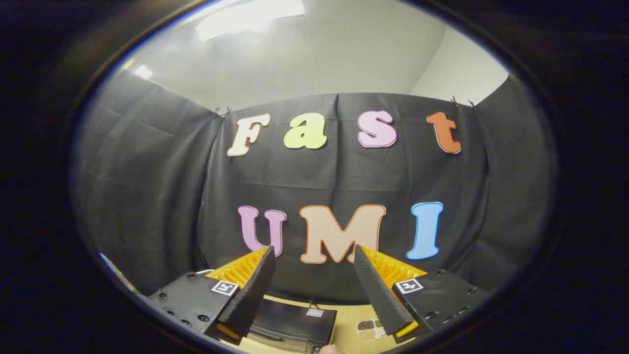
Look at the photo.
Q: whats closer to the camera the spot at (233,271) or the spot at (224,218)
A: the spot at (224,218) B: the spot at (233,271)
A: B
Q: What's the distance from my viewpoint to the spot at (214,79)?
A: 32.1cm B: 15.8cm C: 65.3cm D: 132.5cm
A: D
Q: Given the spot at (289,147) and the spot at (341,184), return the one closer to the camera.
A: the spot at (289,147) B: the spot at (341,184)
A: B
Q: Could you estimate how far the spot at (343,302) is from the camera?
A: 58.1cm B: 26.9cm C: 12.4cm D: 5.7cm
A: A
